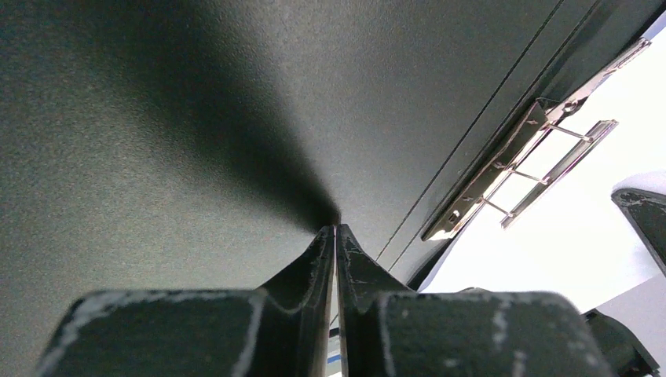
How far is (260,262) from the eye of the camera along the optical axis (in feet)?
0.48

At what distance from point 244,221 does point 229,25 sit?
6.9 centimetres

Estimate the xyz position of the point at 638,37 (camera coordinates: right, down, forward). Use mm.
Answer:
(131, -65, 145)

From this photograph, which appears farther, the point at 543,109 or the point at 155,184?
the point at 543,109

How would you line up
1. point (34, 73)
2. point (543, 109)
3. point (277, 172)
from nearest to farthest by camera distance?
1. point (34, 73)
2. point (277, 172)
3. point (543, 109)

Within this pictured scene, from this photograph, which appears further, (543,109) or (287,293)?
(543,109)

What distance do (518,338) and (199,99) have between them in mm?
80

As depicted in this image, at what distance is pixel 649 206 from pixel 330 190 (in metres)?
0.26

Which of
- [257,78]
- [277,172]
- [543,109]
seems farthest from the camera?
[543,109]

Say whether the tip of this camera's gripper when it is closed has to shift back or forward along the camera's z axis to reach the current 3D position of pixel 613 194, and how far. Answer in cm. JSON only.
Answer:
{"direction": "forward", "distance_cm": 10.8}

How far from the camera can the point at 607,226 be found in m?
0.28

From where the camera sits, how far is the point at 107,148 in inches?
3.19

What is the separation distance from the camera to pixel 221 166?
0.327ft

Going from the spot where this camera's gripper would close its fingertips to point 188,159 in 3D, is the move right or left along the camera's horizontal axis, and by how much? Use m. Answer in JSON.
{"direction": "left", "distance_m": 0.039}

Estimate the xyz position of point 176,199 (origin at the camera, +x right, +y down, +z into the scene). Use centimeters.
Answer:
(-4.8, 0.3, 10.2)

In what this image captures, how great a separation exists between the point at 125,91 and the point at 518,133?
6.00 inches

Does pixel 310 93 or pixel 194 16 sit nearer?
pixel 194 16

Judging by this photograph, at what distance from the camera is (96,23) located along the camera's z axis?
6.1cm

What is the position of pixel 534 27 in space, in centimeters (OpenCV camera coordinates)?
(6.6, -5.4, 11.2)

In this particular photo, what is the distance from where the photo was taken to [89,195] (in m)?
0.09

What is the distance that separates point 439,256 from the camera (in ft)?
0.78

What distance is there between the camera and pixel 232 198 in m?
0.11

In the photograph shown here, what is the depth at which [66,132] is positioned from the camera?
0.07m

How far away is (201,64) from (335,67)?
0.03m

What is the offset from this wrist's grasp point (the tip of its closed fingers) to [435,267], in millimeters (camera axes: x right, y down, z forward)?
(74, 38, 96)

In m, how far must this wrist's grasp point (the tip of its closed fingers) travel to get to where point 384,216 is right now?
0.03
